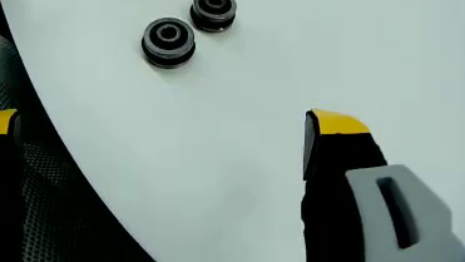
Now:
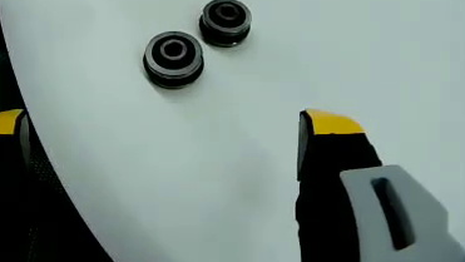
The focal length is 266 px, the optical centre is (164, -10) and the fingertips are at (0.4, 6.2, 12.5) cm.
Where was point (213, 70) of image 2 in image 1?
[204, 52]
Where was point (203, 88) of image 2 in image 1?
[195, 68]
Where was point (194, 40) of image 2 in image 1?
[187, 25]
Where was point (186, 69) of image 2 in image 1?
[179, 49]
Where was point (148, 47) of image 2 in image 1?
[146, 31]
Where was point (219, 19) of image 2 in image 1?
[208, 7]
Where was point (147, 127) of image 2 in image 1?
[146, 101]
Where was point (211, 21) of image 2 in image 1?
[200, 9]
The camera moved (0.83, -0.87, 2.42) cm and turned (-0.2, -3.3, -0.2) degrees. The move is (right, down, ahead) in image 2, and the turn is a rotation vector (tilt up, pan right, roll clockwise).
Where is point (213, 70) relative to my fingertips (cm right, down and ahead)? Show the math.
Match in image 1: (204, 52)
Lens distortion: too large to triangulate
Depth by eye ≈ 19.3 cm
Right of the camera ≈ 3.8 cm
Down from the camera ≈ 6.1 cm
Offset = (right, down, depth) - fingertips = (3.8, 6.1, 19.3) - (0.4, 6.2, 12.5) = (3.4, -0.1, 6.8) cm
Would closing now pinch that exact spot? no
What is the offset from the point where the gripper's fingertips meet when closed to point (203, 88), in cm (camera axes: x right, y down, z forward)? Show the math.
Match in image 1: (195, 68)
Lens distortion: too large to triangulate
Depth by eye ≈ 18.1 cm
Right of the camera ≈ 2.8 cm
Down from the camera ≈ 7.0 cm
Offset = (right, down, depth) - fingertips = (2.8, 7.0, 18.1) - (0.4, 6.2, 12.5) = (2.4, 0.8, 5.6) cm
Would closing now pinch that exact spot? no
